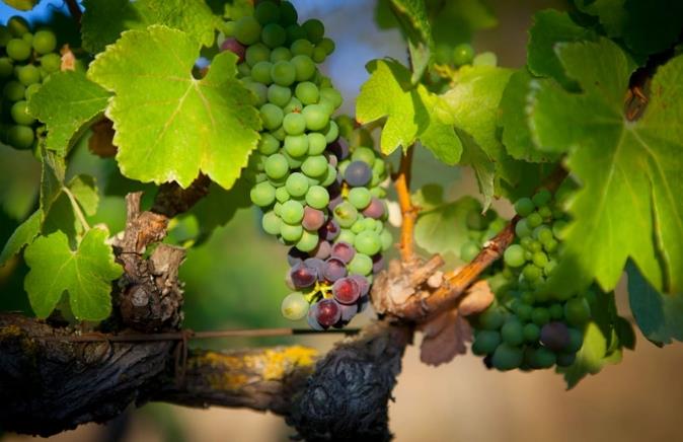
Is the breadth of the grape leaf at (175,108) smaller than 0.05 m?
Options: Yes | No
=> No
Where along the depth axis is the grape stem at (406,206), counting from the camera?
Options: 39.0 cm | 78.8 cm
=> 78.8 cm
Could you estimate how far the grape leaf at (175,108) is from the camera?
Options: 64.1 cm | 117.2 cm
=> 64.1 cm
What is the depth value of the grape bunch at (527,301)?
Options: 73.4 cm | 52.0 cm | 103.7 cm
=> 73.4 cm
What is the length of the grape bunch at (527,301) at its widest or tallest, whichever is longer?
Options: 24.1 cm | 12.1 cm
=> 12.1 cm
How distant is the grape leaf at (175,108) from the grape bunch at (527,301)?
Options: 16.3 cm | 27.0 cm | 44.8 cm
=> 27.0 cm
